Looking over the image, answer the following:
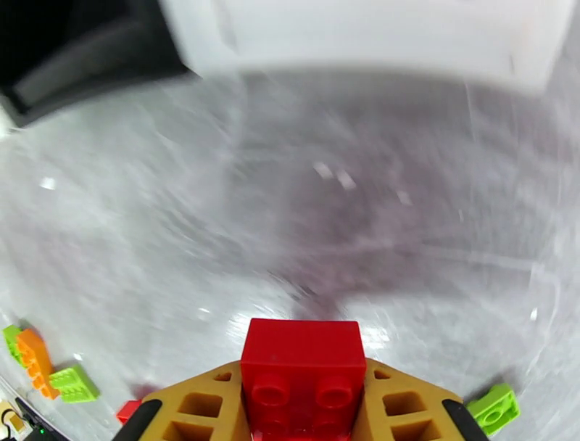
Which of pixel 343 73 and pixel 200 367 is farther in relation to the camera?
pixel 200 367

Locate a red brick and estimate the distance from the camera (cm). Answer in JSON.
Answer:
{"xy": [303, 356], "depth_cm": 7.0}

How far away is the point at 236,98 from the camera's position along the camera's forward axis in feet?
0.375

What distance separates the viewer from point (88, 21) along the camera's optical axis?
65mm

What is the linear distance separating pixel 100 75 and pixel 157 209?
0.067 metres

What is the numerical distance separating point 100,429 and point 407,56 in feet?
1.159

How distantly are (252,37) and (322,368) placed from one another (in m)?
0.090

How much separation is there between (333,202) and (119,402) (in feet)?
0.697

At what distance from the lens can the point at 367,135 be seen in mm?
111

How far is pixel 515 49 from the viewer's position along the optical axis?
61 millimetres

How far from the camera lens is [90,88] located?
8.9 cm

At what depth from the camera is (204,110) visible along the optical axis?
0.117 meters

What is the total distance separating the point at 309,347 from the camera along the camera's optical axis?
0.240 ft

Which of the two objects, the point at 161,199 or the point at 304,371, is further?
the point at 161,199

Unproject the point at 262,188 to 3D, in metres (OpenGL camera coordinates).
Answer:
(-0.014, 0.013, -0.120)

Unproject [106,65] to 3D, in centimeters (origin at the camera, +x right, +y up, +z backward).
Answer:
(-6.9, 5.6, -8.1)

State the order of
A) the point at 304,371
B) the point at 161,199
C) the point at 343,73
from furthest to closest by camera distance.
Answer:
the point at 161,199 → the point at 343,73 → the point at 304,371

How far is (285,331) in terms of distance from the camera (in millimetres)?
79
